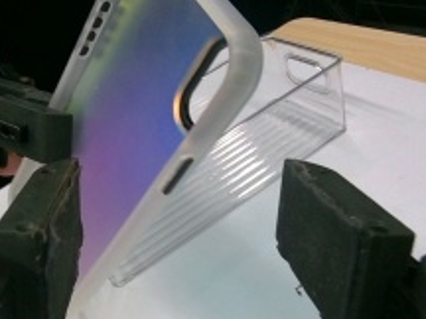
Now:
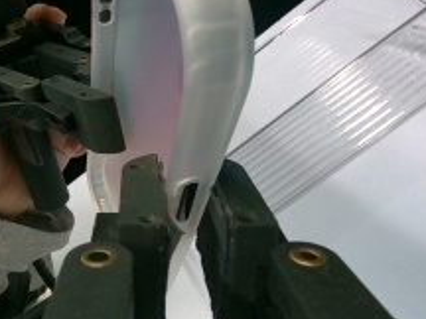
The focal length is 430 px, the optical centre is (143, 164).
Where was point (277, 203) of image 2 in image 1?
[168, 245]
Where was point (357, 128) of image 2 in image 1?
[239, 182]
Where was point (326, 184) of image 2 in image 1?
[212, 230]
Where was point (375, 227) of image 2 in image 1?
[250, 270]
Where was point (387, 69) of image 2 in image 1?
[264, 134]
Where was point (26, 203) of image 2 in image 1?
out of view
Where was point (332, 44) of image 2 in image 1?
hidden
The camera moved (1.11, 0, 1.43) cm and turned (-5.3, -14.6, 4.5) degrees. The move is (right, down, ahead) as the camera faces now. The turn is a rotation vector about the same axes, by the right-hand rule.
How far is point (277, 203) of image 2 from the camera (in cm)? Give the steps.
Same point in image 1: (168, 245)
Lens distortion: small
With the camera's turn undone = (168, 245) rotated by (5.3, 14.6, -4.5) degrees = (286, 201)
Parallax in x = 286 − 277 = 9 px, too small to triangulate
Estimated depth ≈ 33.1 cm
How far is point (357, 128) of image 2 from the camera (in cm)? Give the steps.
Same point in image 1: (239, 182)
Lens distortion: small
With the camera's turn undone = (239, 182) rotated by (5.3, 14.6, -4.5) degrees = (364, 129)
Parallax in x = 364 − 357 = 7 px, too small to triangulate
Estimated depth ≈ 33.3 cm
